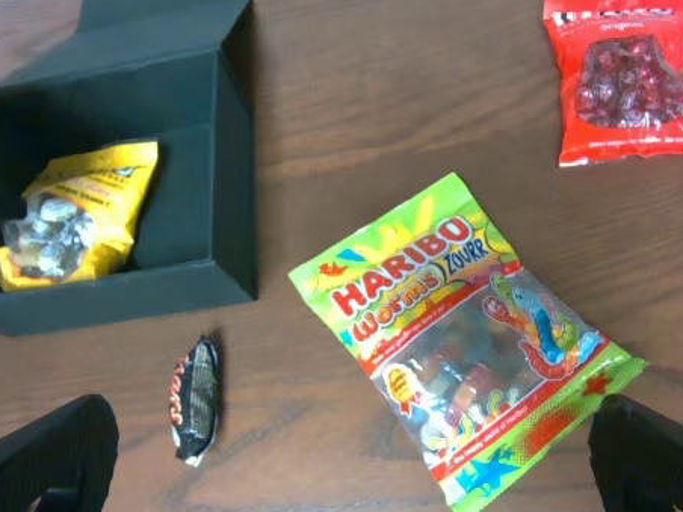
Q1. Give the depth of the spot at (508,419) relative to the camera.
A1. I'd estimate 28.4 centimetres.

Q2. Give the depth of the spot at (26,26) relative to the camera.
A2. I'd estimate 56.1 centimetres.

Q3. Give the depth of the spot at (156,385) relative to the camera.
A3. I'd estimate 35.4 centimetres.

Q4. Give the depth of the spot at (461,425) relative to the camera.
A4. I'd estimate 28.6 centimetres.

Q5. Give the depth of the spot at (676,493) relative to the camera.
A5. I'd estimate 7.2 centimetres.

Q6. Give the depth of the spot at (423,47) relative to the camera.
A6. I'd estimate 44.4 centimetres.

